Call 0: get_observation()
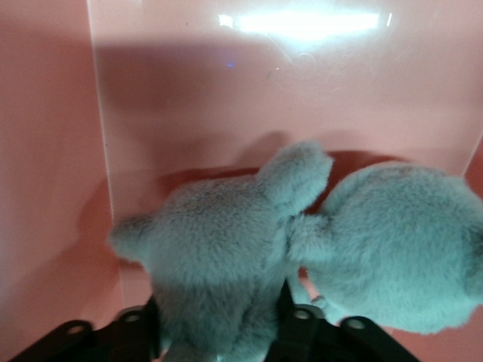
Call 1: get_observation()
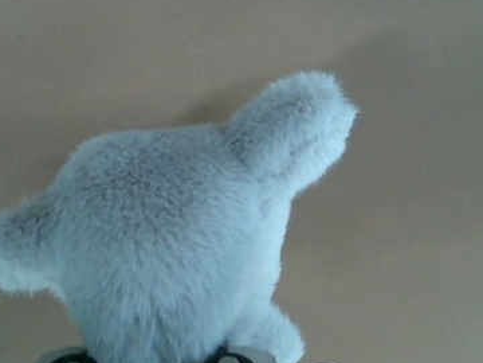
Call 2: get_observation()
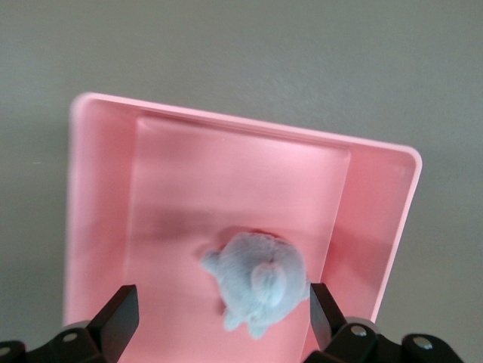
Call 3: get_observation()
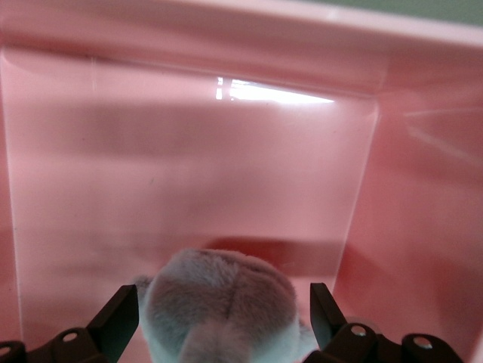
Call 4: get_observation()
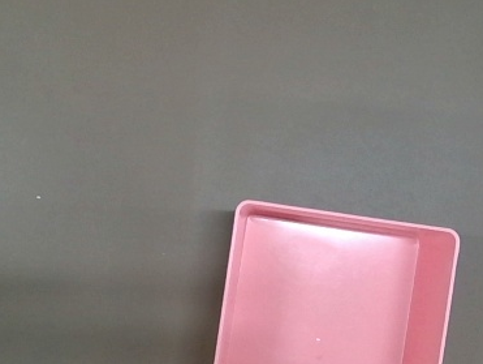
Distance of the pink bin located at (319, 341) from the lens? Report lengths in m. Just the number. 0.614
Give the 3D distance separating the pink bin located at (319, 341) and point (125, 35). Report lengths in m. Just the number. 0.454
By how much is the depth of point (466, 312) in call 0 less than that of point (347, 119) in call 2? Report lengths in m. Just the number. 0.167
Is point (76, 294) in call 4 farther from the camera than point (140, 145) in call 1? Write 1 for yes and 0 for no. 1
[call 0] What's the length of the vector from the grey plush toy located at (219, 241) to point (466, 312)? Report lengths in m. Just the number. 0.108
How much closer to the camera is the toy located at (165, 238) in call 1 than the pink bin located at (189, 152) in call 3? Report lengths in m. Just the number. 0.051
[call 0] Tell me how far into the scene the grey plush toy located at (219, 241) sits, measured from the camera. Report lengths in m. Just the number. 0.118
